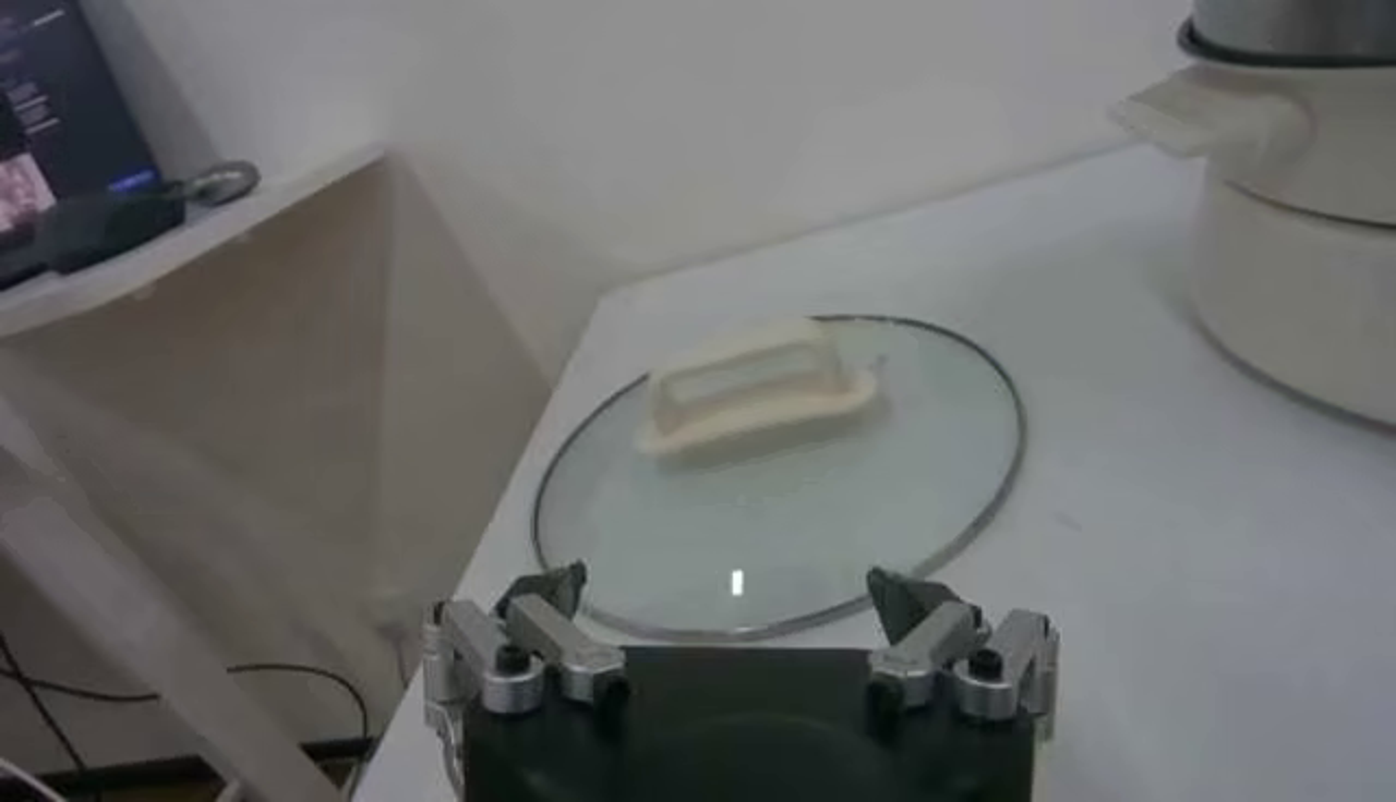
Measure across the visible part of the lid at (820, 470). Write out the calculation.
Physical size ≈ 26.4 cm
Edges: (543, 564), (1018, 404)
Size in pixels = √((1018 - 543)² + (564 - 404)²) = 501 px
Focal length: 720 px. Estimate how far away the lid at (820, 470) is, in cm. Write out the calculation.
Depth = focal length × physical size / size in pixels = 720 × 26.4 / 501 = 37.9 cm
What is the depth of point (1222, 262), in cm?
32.2
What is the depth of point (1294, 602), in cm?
23.9
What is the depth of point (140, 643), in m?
0.908
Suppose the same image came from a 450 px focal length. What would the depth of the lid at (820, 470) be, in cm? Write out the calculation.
Depth = focal length × physical size / size in pixels = 450 × 26.4 / 501 = 23.7 cm
